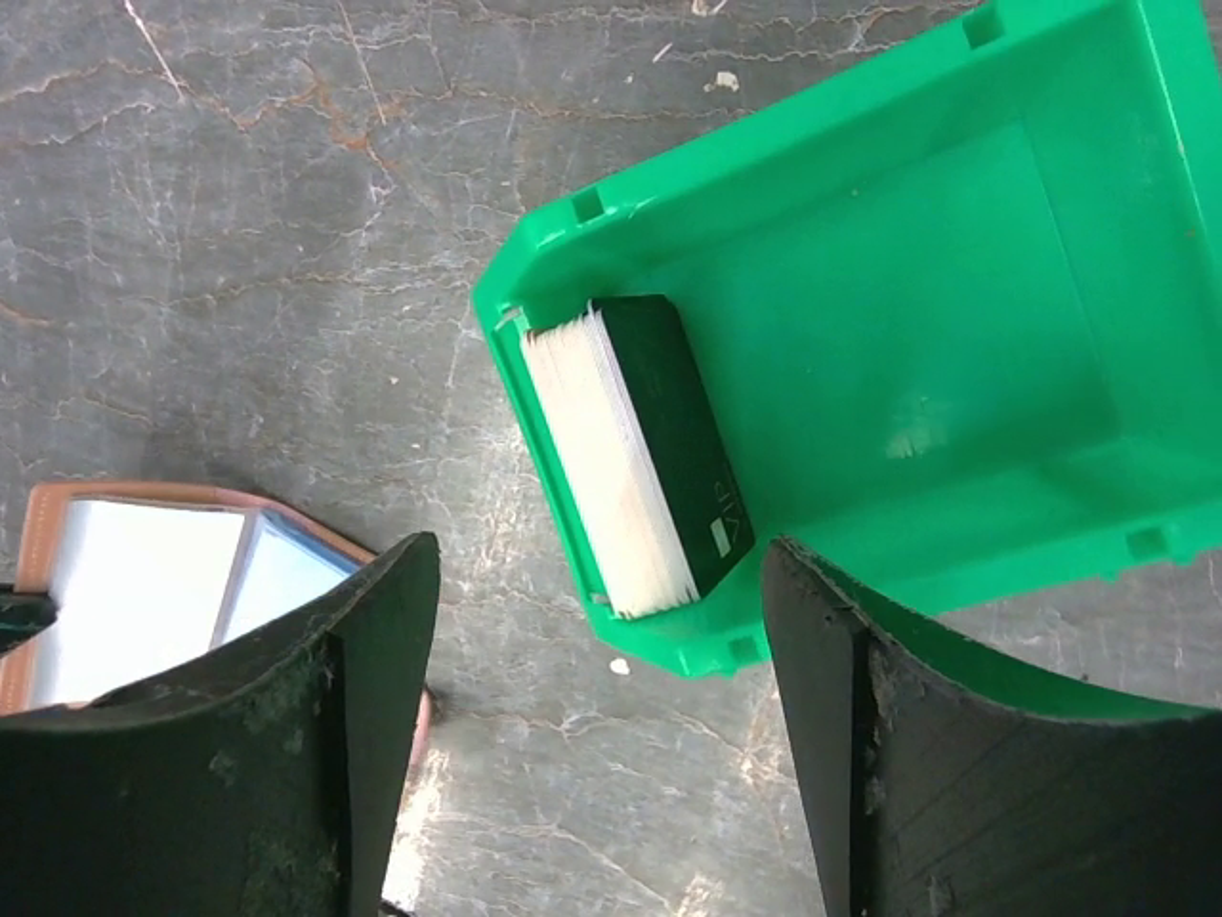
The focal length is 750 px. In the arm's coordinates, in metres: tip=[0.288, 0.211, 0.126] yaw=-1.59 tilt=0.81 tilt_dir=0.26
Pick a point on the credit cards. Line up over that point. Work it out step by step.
Credit cards: at (640, 449)
Spot straight below the gripper: (657, 500)
Gap right in the picture ≈ -0.004 m
Gap up in the picture ≈ 0.014 m
Picture right, in the arm's axes = (cos(yaw), sin(yaw)) = (cos(-1.59), sin(-1.59)) = (-0.019, -1.000)
Picture up, in the arm's axes = (-sin(yaw), cos(yaw)) = (1.000, -0.019)
Move = gap right × picture right + gap up × picture up = -0.004 × (-0.019, -1.000) + 0.014 × (1.000, -0.019) = (0.014, 0.004) m
Target = tip + move = (0.288, 0.211) + (0.014, 0.004) = (0.302, 0.215) m
Distance to move = √(0.014² + 0.004²) = 0.015 m
Lined up to begin with (within 0.02 m)? 0.015 < 0.02, so yes
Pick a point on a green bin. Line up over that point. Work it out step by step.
Green bin: at (917, 325)
Spot straight below the gripper: (657, 500)
Gap right in the picture ≈ 0.072 m
Gap up in the picture ≈ 0.048 m
Picture right, in the arm's axes = (cos(yaw), sin(yaw)) = (cos(-1.59), sin(-1.59)) = (-0.019, -1.000)
Picture up, in the arm's axes = (-sin(yaw), cos(yaw)) = (1.000, -0.019)
Move = gap right × picture right + gap up × picture up = 0.072 × (-0.019, -1.000) + 0.048 × (1.000, -0.019) = (0.047, -0.073) m
Target = tip + move = (0.288, 0.211) + (0.047, -0.073) = (0.335, 0.138) m
Distance to move = √(0.047² + (-0.073)²) = 0.087 m
Lined up to begin with (within 0.02 m)? 0.087 ≥ 0.02, so no
